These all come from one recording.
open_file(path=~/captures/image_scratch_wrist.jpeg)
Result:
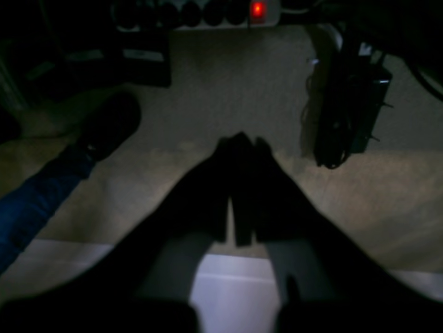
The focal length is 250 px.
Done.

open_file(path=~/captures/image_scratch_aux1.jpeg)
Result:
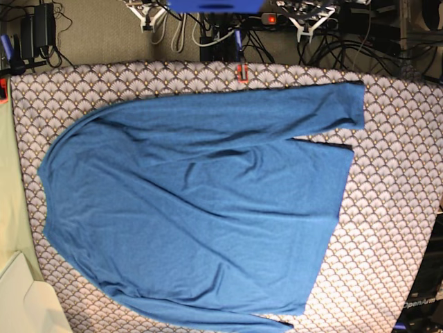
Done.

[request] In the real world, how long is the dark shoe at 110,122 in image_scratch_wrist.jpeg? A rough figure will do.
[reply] My estimate is 19 cm.
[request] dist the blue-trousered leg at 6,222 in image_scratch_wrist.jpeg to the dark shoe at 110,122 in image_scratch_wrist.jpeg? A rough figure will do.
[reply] About 30 cm.
